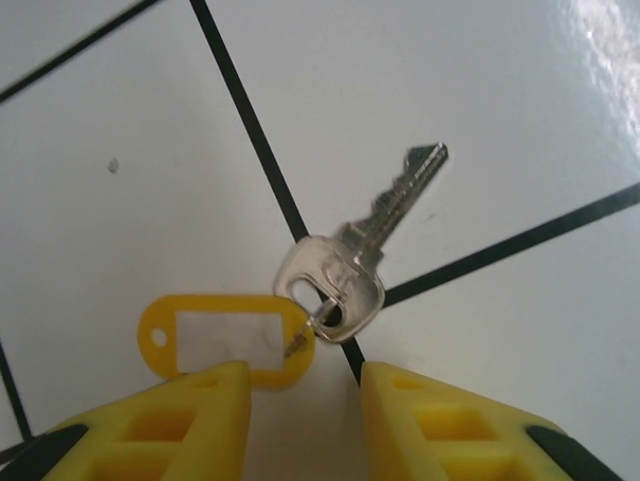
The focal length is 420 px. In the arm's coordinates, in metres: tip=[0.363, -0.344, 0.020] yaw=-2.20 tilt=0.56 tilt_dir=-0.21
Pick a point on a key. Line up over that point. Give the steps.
Key: pixel (355, 271)
Going straight down, the gripper lands at: (314, 370)
Gap right in the picture ≈ 0.010 m
Gap up in the picture ≈ 0.025 m
Picture right, in the arm's axes = (cos(yaw), sin(yaw)) = (cos(-2.20), sin(-2.20)) = (-0.589, -0.808)
Picture up, in the arm's axes = (-sin(yaw), cos(yaw)) = (0.808, -0.589)
Move = gap right × picture right + gap up × picture up = 0.010 × (-0.589, -0.808) + 0.025 × (0.808, -0.589) = (0.014, -0.023) m
New position = tip + move = (0.363, -0.344) + (0.014, -0.023) = (0.377, -0.367) m
Distance to move = √(0.014² + (-0.023)²) = 0.027 m
Lined up to begin with (within 0.02 m)? 0.027 ≥ 0.02, so no
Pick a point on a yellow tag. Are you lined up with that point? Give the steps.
Yellow tag: pixel (227, 338)
Going straight down, the gripper lands at: (314, 370)
Gap right in the picture ≈ -0.023 m
Gap up in the picture ≈ 0.007 m
Picture right, in the arm's axes = (cos(yaw), sin(yaw)) = (cos(-2.20), sin(-2.20)) = (-0.589, -0.808)
Picture up, in the arm's axes = (-sin(yaw), cos(yaw)) = (0.808, -0.589)
Move = gap right × picture right + gap up × picture up = -0.023 × (-0.589, -0.808) + 0.007 × (0.808, -0.589) = (0.019, 0.014) m
New position = tip + move = (0.363, -0.344) + (0.019, 0.014) = (0.382, -0.330) m
Distance to move = √(0.019² + 0.014²) = 0.024 m
Lined up (within 0.02 m)? 0.024 ≥ 0.02, so no
